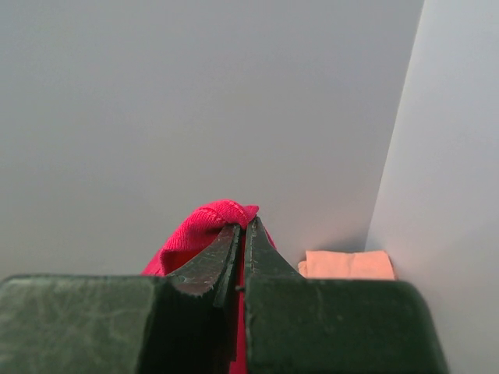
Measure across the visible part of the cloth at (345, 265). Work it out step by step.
Real size ≈ 24.2 cm
Opposite edges: (299, 265), (391, 265)
Size in the image = 391 - 299 = 92 px
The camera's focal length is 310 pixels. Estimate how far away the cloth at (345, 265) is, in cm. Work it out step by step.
Depth = focal length × real size / size in the image = 310 × 24.2 / 92 = 81.5 cm
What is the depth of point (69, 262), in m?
0.64
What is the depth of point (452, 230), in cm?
59.9
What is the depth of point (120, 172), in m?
0.57
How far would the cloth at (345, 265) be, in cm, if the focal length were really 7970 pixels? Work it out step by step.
Depth = focal length × real size / size in the image = 7970 × 24.2 / 92 = 2096.5 cm
